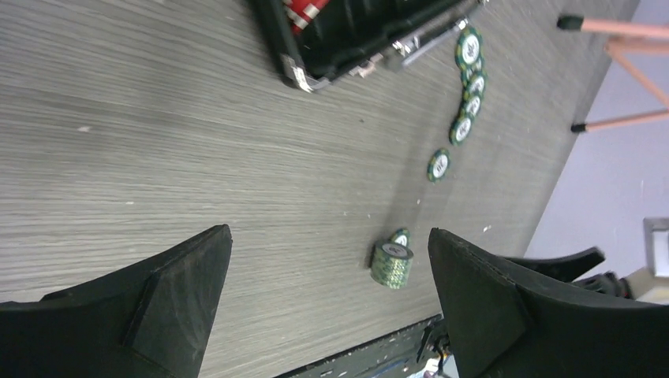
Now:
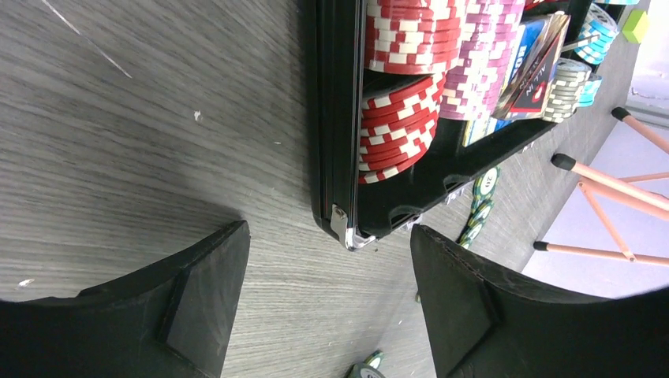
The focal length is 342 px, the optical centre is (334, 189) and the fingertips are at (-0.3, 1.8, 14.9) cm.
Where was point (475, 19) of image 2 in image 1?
out of view
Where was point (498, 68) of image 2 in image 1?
out of view
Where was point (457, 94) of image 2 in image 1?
out of view
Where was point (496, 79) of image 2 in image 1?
out of view
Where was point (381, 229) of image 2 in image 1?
[325, 68]
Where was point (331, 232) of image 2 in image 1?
[288, 79]
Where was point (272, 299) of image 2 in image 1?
[272, 161]
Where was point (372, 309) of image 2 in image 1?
[380, 183]
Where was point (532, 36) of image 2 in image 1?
out of view
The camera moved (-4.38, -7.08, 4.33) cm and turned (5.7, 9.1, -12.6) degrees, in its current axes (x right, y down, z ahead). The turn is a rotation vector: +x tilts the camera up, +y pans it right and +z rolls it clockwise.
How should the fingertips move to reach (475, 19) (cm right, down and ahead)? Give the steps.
Same point in image 1: out of view, so can't triangulate
Depth by eye ≈ 12.9 cm
Right of the camera = (x - centre x) × depth / focal length = (475 - 334) × 12.9 / 342 = 5.3 cm
Down from the camera = (y - centre y) × depth / focal length = (19 - 189) × 12.9 / 342 = -6.4 cm
From the fingertips = (right, down, depth) - fingertips = (5.3, -6.4, 12.9) - (-0.3, 1.8, 14.9) = (5.6, -8.2, -2.0) cm
Is that point where the fingertips would close? no
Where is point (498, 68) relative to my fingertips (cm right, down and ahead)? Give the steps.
Same point in image 1: out of view, so can't triangulate
Depth by eye ≈ 14.3 cm
Right of the camera ≈ 7.0 cm
Down from the camera ≈ -5.2 cm
From the fingertips = (right, down, depth) - fingertips = (7.0, -5.2, 14.3) - (-0.3, 1.8, 14.9) = (7.3, -7.0, -0.6) cm
Is that point where the fingertips would close? no
